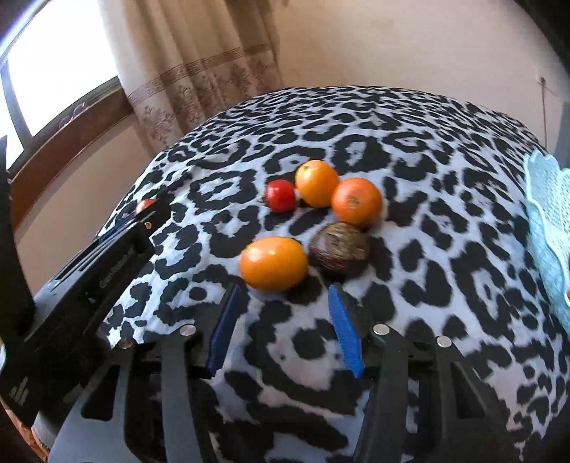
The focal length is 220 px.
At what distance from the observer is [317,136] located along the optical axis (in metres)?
0.255

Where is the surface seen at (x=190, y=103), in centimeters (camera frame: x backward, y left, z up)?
(-56.0, 29.1, 41.1)

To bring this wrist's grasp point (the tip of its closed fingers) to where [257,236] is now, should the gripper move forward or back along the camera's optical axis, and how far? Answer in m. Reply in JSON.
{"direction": "forward", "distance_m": 0.056}

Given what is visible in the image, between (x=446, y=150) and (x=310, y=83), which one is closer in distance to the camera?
(x=446, y=150)

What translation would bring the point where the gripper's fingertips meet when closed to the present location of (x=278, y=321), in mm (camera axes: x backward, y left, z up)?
(-6, 4, -21)

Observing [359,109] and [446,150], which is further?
[359,109]

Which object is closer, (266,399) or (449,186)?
(266,399)

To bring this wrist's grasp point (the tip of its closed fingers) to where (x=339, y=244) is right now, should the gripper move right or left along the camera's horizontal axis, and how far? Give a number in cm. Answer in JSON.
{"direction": "right", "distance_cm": 3.6}

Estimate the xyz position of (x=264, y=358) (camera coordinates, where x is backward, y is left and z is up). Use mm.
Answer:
(-121, 11, -78)

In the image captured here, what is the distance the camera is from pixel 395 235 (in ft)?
0.506

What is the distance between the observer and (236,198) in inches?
8.80

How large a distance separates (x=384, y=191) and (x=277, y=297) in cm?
13.2

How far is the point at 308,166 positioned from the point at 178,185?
0.182 metres

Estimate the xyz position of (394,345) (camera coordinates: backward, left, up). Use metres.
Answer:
(-0.064, -0.040, -0.040)

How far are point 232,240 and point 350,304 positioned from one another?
4.90 inches

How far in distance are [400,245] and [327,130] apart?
18.6 cm

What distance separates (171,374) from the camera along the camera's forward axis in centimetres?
5.2

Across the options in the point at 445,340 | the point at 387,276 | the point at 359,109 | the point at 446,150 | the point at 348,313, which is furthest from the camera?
the point at 359,109

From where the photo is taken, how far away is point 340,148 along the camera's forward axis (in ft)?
0.763

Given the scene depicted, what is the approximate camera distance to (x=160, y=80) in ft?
1.524

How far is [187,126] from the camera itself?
0.615m

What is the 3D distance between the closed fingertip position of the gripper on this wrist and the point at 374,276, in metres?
0.063

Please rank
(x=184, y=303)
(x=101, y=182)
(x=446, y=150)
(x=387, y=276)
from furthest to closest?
(x=101, y=182)
(x=446, y=150)
(x=184, y=303)
(x=387, y=276)

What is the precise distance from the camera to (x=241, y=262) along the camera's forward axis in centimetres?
14.1

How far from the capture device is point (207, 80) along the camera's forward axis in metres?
0.596

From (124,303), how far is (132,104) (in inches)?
26.61

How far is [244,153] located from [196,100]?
485 mm
